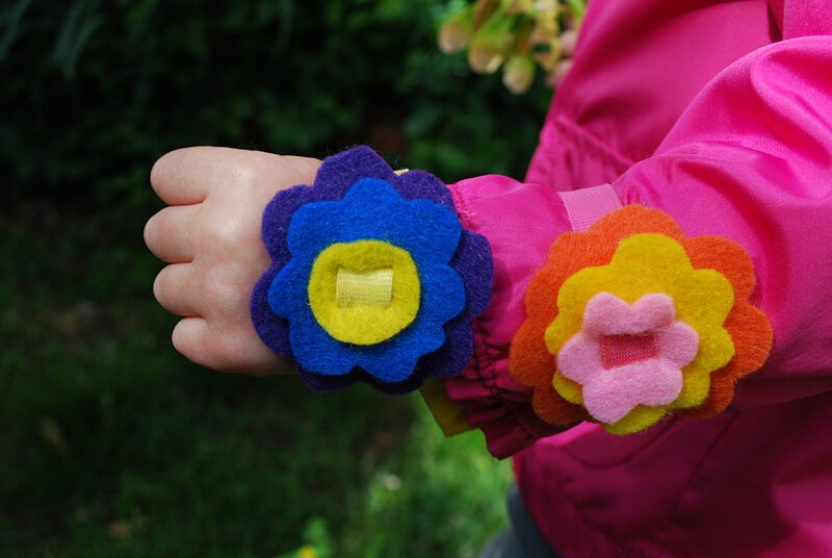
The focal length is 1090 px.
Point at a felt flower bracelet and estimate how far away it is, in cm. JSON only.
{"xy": [639, 324], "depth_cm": 27.9}
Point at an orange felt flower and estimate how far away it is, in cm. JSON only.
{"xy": [602, 255], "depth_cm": 28.6}
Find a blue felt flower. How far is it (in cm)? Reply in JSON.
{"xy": [364, 234], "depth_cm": 28.4}
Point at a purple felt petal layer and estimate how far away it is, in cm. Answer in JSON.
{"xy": [409, 189], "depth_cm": 29.3}
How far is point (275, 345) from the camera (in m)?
0.288
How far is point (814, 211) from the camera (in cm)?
26.9
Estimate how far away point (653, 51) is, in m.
0.355
